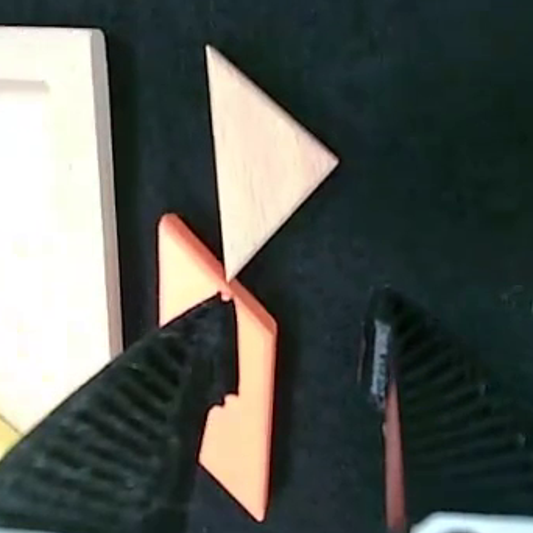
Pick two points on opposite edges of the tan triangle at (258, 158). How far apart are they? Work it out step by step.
True size: about 2.4 cm
Opposite edges: (215, 163), (331, 152)
Size in the image = sqrt((331 - 215)^2 + (163 - 152)^2) = 117 px
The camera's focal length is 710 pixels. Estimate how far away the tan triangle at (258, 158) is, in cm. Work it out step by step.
Depth = focal length * true size / size in the image = 710 * 2.4 / 117 = 14.6 cm
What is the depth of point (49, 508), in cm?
8.2
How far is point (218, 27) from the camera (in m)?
0.14
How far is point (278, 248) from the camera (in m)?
0.15
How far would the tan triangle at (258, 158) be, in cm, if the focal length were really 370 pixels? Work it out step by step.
Depth = focal length * true size / size in the image = 370 * 2.4 / 117 = 7.6 cm
